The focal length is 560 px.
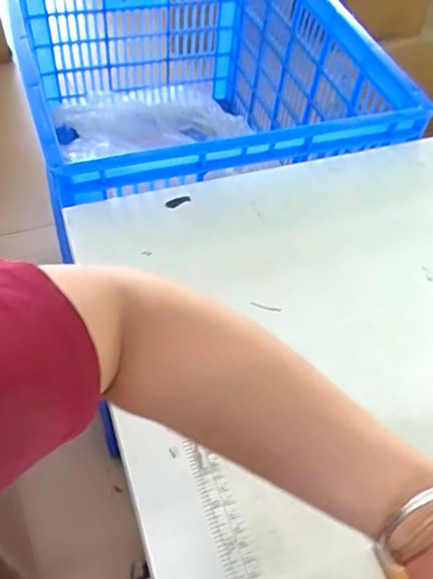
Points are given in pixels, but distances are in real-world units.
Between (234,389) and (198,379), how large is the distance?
0.81 inches

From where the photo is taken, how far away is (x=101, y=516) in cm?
120.7

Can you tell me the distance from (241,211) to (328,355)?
0.628ft

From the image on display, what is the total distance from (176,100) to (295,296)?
86.9 centimetres

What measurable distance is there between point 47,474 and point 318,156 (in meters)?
0.86

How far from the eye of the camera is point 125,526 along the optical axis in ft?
3.99

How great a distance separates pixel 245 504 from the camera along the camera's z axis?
1.424ft

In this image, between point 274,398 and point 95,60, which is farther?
point 95,60

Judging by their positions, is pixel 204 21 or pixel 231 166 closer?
pixel 231 166

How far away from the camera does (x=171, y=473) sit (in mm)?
437

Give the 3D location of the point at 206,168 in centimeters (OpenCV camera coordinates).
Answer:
(-1.2, -14.2, 64.8)

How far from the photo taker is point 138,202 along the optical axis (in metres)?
0.64

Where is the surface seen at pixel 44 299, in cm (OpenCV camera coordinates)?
(-8.5, 0.5, 27.6)

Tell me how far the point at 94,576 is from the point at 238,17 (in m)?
1.22

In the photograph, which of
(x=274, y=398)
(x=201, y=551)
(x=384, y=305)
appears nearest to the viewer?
(x=274, y=398)

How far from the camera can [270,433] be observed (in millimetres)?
308

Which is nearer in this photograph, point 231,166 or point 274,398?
point 274,398

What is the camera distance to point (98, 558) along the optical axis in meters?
1.21

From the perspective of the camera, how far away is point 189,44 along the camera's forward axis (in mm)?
1193

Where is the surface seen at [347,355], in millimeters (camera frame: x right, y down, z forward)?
(121, 61, 521)

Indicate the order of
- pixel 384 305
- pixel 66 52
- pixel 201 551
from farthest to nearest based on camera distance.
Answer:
1. pixel 66 52
2. pixel 384 305
3. pixel 201 551

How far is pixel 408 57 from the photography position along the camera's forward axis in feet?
4.01

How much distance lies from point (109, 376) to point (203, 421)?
2.35 inches
